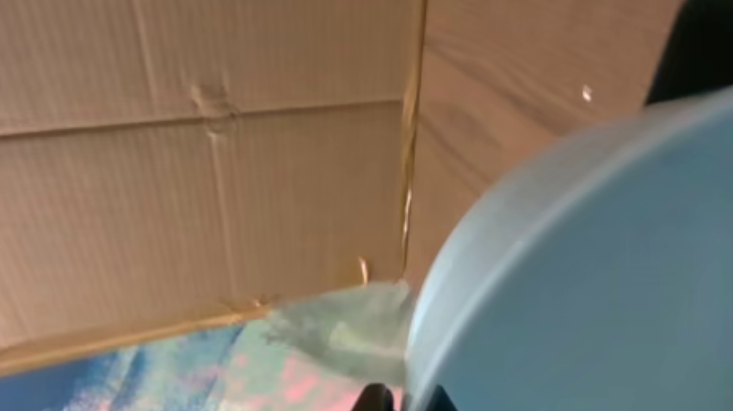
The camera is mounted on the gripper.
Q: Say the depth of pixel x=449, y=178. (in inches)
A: About 17.7 in
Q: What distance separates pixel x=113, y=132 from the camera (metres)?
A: About 0.418 m
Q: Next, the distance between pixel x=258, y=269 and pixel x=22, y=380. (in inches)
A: About 9.5 in
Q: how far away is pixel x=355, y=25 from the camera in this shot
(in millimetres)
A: About 438 mm
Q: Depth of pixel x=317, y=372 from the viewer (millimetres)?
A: About 647 mm
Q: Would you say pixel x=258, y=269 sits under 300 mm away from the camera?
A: No
